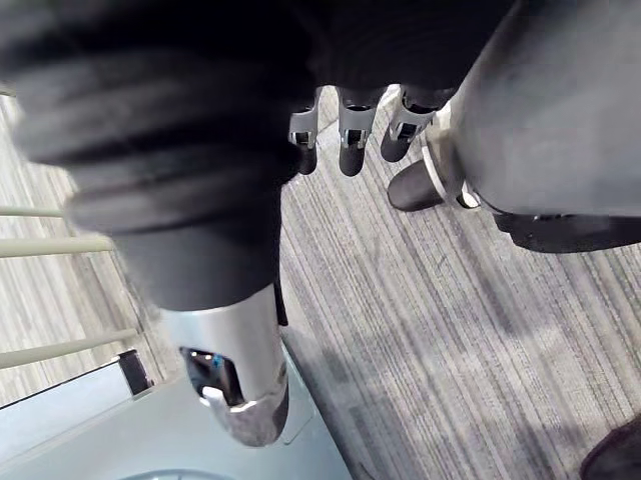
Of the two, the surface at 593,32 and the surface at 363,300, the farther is the surface at 363,300.
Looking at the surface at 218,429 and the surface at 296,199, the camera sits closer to the surface at 218,429.
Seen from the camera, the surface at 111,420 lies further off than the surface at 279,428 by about 239 mm.
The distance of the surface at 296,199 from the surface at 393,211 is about 167 mm.
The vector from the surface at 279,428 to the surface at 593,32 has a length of 135 mm.
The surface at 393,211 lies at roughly 473 mm from the camera.
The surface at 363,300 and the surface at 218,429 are 279 mm apart.
